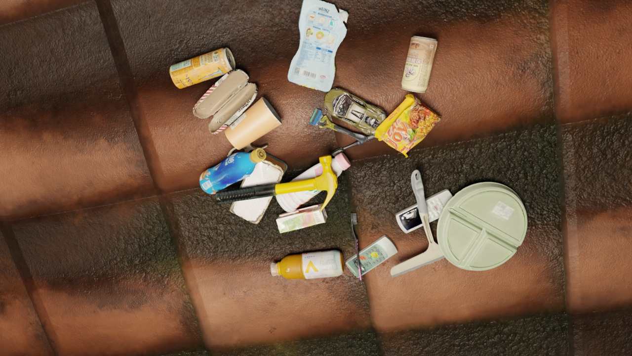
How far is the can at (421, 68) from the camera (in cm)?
100.5
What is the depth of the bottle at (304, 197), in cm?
111.1
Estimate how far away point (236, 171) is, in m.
1.050
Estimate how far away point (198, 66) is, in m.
1.036
